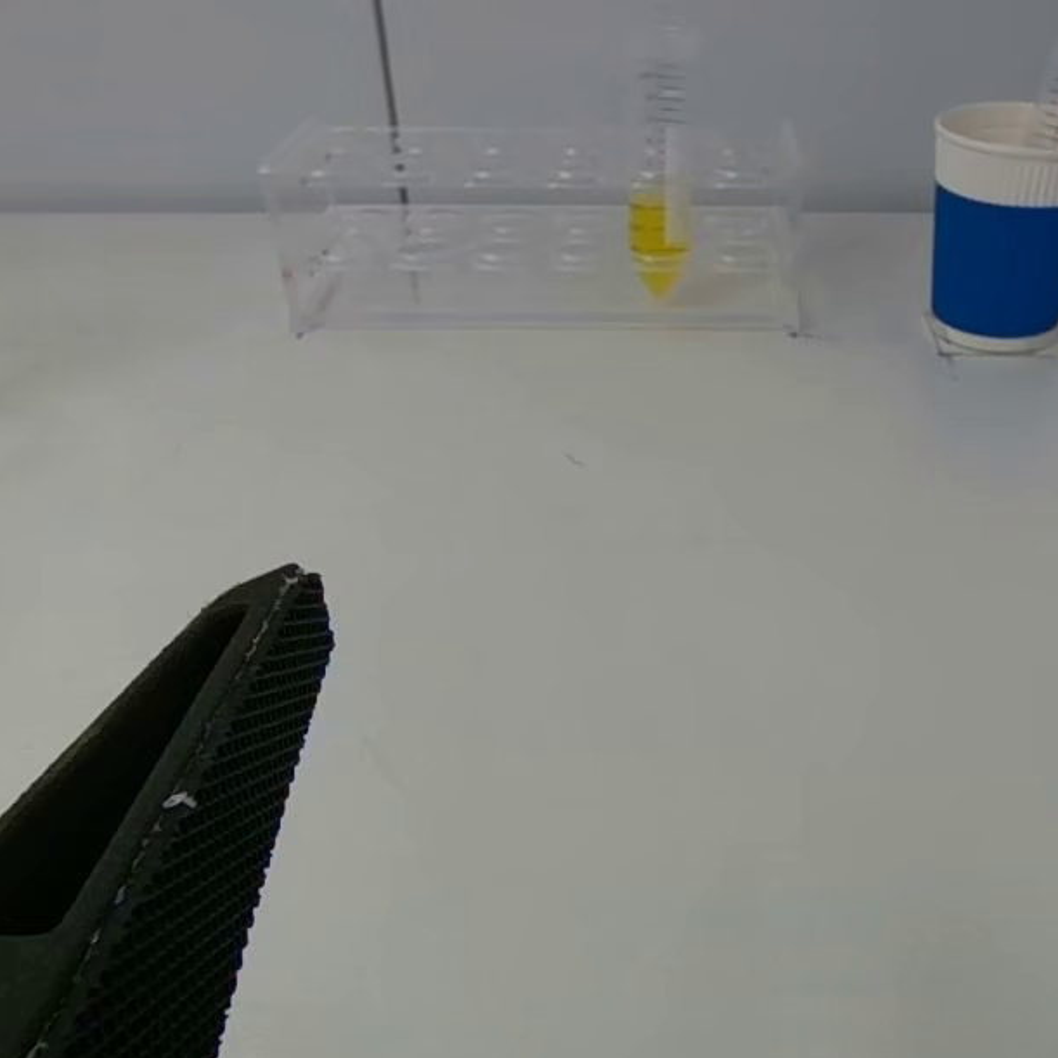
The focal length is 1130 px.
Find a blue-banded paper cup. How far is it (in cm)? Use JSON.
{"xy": [1015, 193], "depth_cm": 45.3}
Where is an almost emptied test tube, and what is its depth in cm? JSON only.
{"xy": [653, 123], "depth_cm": 63.8}
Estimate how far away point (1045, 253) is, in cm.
47.0
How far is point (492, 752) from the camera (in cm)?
30.9
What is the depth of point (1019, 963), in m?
0.255
